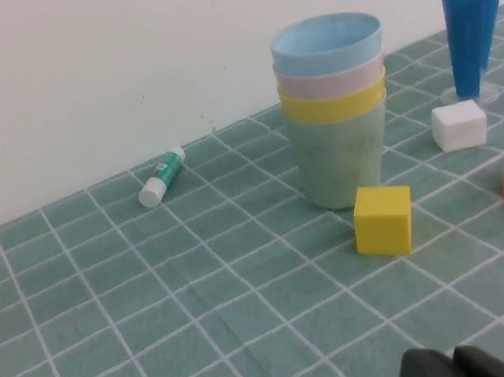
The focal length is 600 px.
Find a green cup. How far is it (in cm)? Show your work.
Location: (337, 154)
Opposite edges: (299, 167), (382, 150)
Span in pixels = sqrt((382 - 299)^2 + (167 - 150)^2) = 85 px
Real span ≈ 6.7 cm
Distance from the camera = focal length * real span / span in pixels = 600 * 6.7 / 85 = 47.3 cm
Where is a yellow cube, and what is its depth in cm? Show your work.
Location: (384, 207)
Opposite edges: (382, 187), (382, 254)
Span in pixels = 254 - 187 = 67 px
Real span ≈ 4.8 cm
Distance from the camera = focal length * real span / span in pixels = 600 * 4.8 / 67 = 43.0 cm
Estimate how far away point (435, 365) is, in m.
0.104
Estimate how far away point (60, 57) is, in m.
0.552
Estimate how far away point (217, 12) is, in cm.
60.5
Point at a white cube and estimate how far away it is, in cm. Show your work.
Location: (458, 124)
Opposite edges: (455, 104), (464, 148)
Span in pixels = sqrt((464 - 455)^2 + (148 - 104)^2) = 45 px
Real span ≈ 3.9 cm
Distance from the camera = focal length * real span / span in pixels = 600 * 3.9 / 45 = 52.0 cm
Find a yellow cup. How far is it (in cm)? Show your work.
Location: (315, 111)
Opposite edges: (283, 111), (384, 91)
Span in pixels = sqrt((384 - 283)^2 + (111 - 91)^2) = 103 px
Real span ≈ 7.3 cm
Distance from the camera = focal length * real span / span in pixels = 600 * 7.3 / 103 = 42.5 cm
